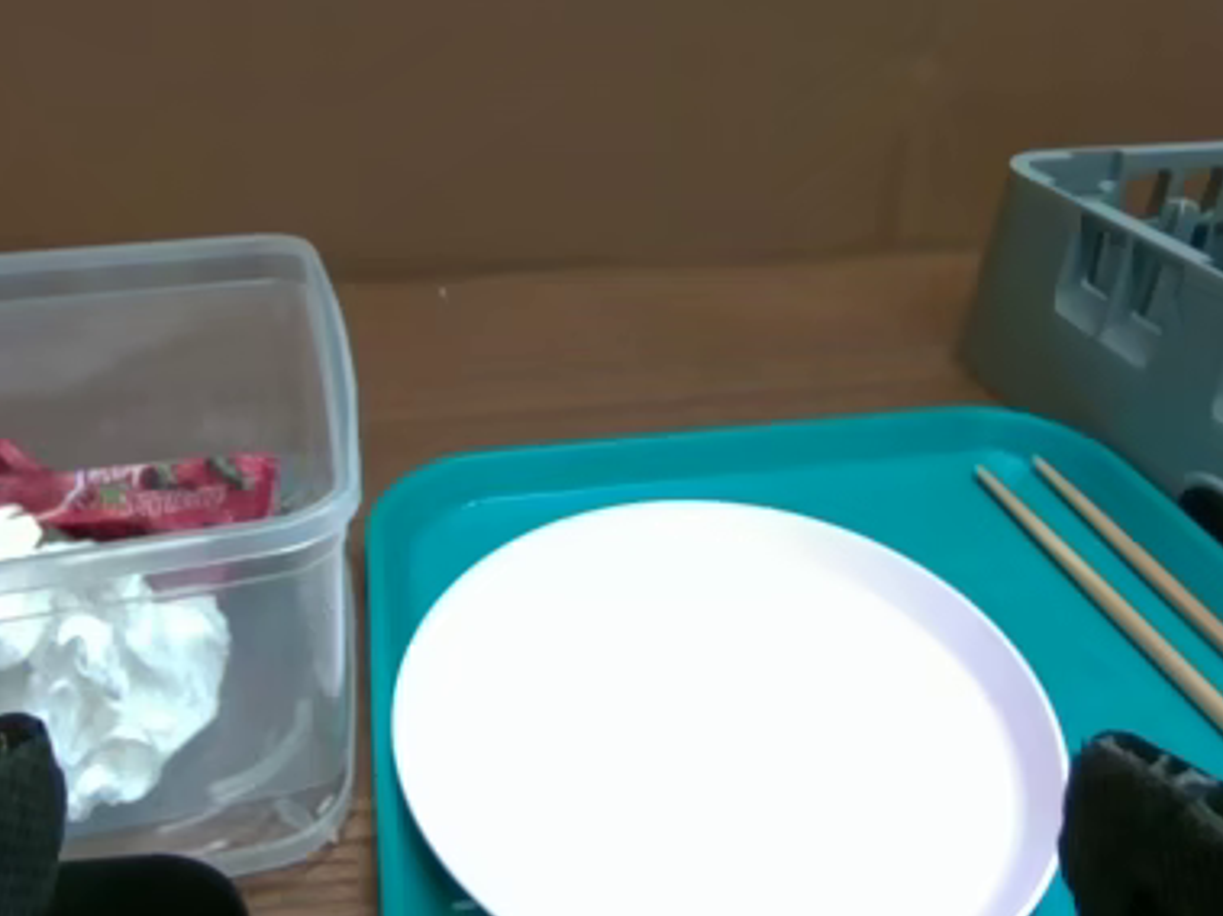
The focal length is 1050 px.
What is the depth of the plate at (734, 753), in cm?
28.8
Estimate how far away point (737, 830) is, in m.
0.278
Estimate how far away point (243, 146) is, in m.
0.567
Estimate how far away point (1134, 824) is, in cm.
8.5
